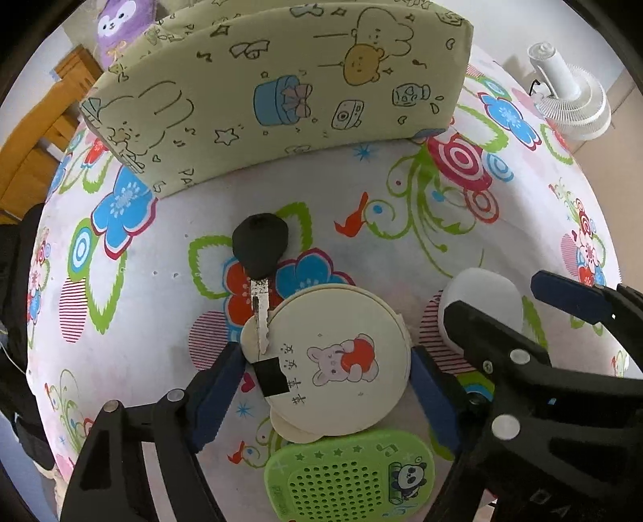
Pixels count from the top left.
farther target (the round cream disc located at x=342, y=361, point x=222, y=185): point x=222, y=185
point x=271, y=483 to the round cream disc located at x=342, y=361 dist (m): 0.08
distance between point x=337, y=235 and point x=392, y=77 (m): 0.09
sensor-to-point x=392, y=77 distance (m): 0.09
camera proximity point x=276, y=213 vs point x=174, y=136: point x=174, y=136
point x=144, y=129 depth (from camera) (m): 0.08
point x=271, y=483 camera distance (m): 0.09
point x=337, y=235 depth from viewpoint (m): 0.13
